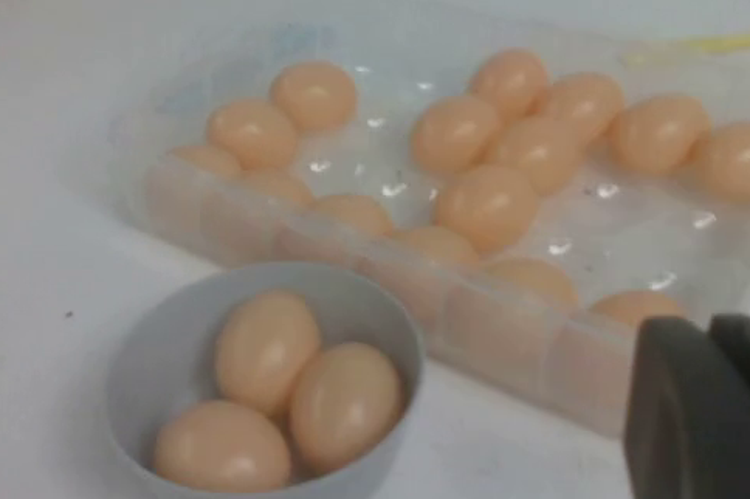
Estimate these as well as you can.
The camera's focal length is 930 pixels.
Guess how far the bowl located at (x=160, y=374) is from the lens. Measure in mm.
384 mm.
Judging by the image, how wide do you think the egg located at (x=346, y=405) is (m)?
0.047 m.
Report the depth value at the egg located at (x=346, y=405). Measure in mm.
348 mm.
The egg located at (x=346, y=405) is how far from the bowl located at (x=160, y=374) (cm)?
8.4 cm.
